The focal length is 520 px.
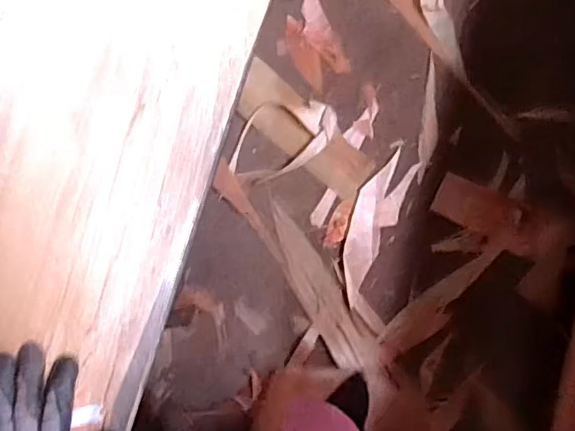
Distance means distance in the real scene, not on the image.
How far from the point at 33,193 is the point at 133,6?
205 mm

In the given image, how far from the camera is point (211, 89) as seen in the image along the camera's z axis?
50.9cm

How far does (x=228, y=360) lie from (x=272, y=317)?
0.141m

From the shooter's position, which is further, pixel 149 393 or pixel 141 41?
pixel 149 393

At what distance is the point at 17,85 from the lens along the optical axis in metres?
0.520

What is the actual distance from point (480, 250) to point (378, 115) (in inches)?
15.23

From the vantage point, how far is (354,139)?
1.218 meters

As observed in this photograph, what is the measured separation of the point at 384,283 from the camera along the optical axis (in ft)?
3.802

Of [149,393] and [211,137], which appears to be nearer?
[211,137]

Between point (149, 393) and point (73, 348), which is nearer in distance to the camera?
point (73, 348)

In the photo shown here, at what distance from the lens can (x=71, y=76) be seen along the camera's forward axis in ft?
1.666

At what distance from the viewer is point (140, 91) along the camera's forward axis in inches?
19.80

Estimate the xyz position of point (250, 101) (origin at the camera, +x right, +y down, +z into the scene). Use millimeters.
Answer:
(-87, -270, 1235)

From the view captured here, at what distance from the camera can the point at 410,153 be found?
1.198 metres

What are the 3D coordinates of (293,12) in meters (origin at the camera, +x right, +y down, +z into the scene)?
(0.016, -0.495, 1.266)

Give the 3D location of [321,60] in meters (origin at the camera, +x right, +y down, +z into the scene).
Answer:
(0.082, -0.372, 1.247)

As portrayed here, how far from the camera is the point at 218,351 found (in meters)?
1.221

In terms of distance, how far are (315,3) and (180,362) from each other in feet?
3.002

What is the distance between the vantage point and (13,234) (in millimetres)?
509

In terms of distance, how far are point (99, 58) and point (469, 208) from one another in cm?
88.8

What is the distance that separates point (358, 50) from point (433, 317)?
0.646m
